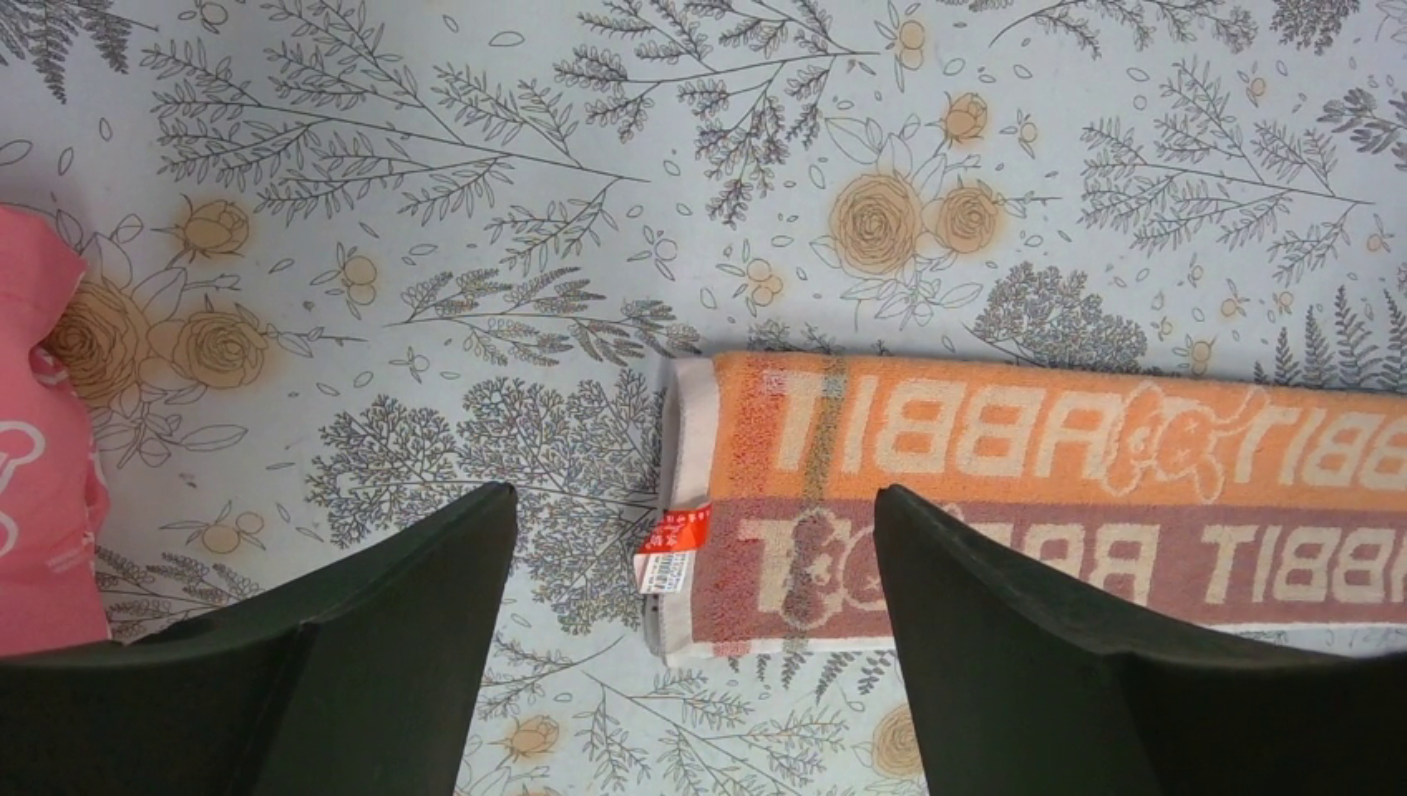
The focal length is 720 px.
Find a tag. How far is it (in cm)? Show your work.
Pixel: (681, 529)
Endpoints: (649, 592), (689, 509)
Size in the image = sqrt((689 - 649)**2 + (592 - 509)**2) = 92 px
Real size ~ 3.5 cm
Depth = focal length * real size / size in the image = 720 * 3.5 / 92 = 27.4 cm
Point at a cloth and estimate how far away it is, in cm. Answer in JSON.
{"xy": [1203, 493], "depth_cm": 33.8}
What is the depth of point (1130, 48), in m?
0.294
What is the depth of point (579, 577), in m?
0.281
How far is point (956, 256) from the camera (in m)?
0.293
